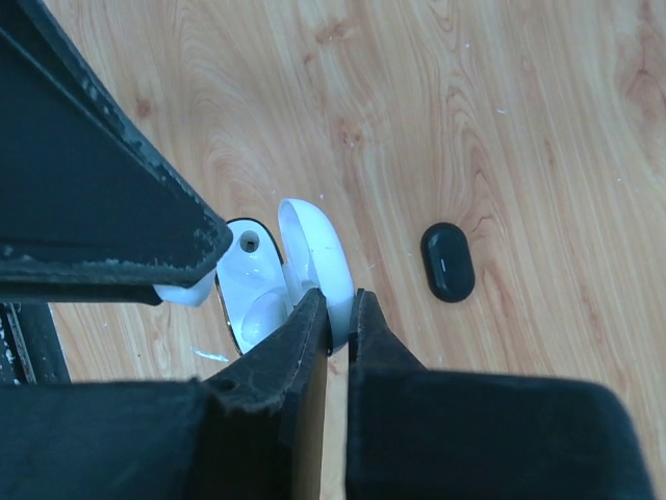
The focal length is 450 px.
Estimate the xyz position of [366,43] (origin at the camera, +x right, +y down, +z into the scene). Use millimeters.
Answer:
(29, -177, 379)

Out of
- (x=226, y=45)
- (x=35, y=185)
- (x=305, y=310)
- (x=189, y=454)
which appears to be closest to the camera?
(x=189, y=454)

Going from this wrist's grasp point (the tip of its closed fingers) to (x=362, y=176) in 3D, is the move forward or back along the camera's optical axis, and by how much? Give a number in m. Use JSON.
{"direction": "forward", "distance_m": 0.230}

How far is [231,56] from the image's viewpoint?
0.374 metres

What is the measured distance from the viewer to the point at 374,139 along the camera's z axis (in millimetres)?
380

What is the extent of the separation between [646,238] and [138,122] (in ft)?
1.492

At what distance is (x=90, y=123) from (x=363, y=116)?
324mm

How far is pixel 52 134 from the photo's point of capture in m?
0.072

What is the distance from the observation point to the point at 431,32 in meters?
0.382

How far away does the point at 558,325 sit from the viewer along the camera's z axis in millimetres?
388

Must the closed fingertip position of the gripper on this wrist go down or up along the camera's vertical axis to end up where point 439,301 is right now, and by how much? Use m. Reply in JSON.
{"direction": "down", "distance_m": 0.027}

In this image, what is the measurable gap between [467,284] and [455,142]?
0.124m

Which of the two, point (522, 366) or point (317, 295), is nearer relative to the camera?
point (317, 295)

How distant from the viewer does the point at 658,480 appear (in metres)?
0.392

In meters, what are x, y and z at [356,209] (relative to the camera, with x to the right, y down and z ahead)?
(0.020, -0.034, 0.379)

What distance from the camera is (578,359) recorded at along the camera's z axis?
15.30 inches

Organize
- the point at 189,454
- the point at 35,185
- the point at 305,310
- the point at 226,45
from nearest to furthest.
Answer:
the point at 189,454, the point at 35,185, the point at 305,310, the point at 226,45

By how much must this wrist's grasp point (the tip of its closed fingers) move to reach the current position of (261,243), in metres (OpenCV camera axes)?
(-0.024, -0.019, 0.002)

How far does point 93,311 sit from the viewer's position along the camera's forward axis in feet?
1.212

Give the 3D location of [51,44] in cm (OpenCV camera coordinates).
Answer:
(-4.4, -3.2, 7.1)

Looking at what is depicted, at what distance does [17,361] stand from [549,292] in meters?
0.450

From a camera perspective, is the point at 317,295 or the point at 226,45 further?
the point at 226,45

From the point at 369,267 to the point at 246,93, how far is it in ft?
0.587

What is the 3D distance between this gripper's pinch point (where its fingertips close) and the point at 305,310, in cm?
3.2

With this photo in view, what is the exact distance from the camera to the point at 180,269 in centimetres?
8.2

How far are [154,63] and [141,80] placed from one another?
0.060 ft

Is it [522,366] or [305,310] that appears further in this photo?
[522,366]
